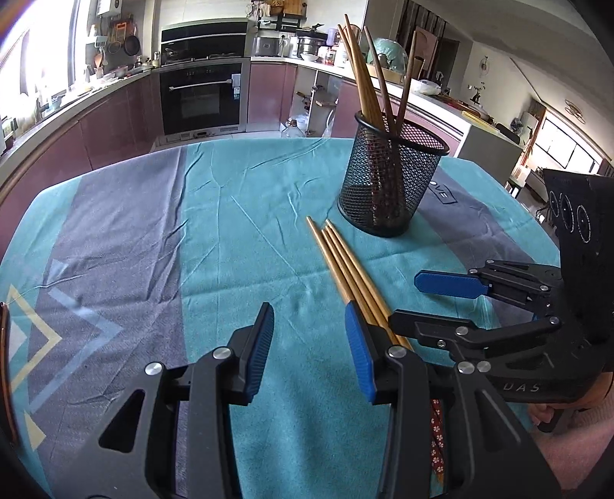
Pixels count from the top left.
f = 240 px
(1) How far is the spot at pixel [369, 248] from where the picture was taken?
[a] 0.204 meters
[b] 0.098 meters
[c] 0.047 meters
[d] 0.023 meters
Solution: a
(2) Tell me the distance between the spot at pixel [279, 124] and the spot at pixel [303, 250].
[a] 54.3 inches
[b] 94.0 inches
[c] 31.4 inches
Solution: b
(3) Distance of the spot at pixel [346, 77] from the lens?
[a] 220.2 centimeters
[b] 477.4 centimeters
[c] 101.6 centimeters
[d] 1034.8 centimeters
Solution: c
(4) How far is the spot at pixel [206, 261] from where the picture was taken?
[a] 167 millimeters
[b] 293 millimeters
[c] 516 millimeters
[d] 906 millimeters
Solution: a
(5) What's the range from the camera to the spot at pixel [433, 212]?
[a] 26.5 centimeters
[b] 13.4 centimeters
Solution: a
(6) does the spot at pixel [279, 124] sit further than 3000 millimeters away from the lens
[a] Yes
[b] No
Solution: b
